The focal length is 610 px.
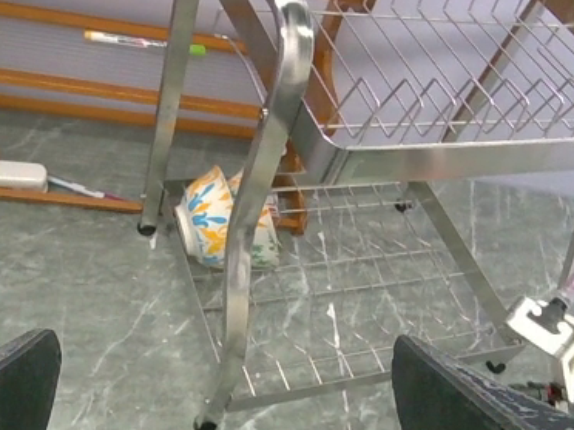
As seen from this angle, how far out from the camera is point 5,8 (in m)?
0.70

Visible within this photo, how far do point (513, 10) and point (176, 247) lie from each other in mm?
489

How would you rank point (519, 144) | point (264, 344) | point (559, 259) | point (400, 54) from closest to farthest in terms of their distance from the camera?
point (519, 144) < point (264, 344) < point (400, 54) < point (559, 259)

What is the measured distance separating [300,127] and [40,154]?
51.4 cm

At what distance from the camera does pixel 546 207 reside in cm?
102.5

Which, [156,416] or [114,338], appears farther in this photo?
[114,338]

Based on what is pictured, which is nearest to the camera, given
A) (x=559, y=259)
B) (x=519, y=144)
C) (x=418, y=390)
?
(x=418, y=390)

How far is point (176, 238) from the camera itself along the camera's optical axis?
0.75 m

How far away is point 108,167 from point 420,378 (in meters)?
0.72

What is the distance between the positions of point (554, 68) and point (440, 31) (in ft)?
0.50

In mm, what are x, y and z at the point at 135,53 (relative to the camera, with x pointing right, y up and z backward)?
(-190, 201, -757)

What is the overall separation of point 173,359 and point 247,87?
0.38m

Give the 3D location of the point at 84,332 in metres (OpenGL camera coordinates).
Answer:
(-0.218, -0.126, -0.625)

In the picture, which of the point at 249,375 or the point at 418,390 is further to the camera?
the point at 249,375

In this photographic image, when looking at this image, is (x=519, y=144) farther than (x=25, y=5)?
No

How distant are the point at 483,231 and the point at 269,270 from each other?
14.34 inches

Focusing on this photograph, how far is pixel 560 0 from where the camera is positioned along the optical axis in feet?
2.10

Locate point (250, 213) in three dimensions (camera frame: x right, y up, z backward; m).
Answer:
(-0.027, 0.001, -0.435)

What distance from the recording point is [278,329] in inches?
27.77

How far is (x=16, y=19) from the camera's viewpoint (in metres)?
0.71

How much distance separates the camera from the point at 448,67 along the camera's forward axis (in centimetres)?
84.7

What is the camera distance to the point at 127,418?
578 mm

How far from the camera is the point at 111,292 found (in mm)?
668
